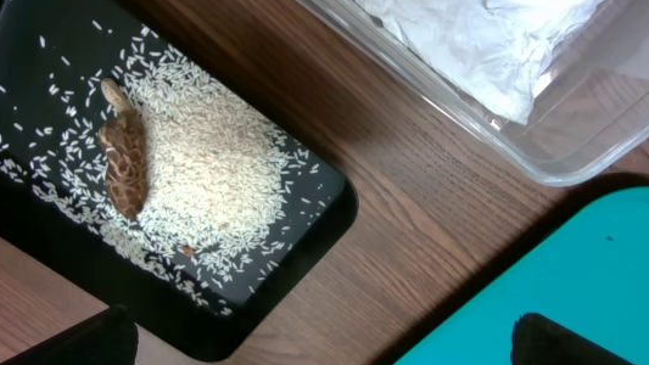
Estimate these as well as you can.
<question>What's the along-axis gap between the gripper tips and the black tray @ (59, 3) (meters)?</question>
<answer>0.200 m</answer>
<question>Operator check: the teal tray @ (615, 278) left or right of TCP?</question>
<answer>Right</answer>
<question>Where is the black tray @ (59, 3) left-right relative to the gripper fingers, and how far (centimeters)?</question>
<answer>Left by 16.7 cm</answer>
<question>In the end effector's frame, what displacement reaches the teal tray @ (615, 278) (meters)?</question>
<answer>Right by 0.206 m; down by 0.108 m; forward by 0.152 m</answer>
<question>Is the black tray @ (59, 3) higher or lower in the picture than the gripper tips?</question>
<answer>Higher</answer>
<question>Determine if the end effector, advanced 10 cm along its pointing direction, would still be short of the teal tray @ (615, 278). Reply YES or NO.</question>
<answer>YES</answer>
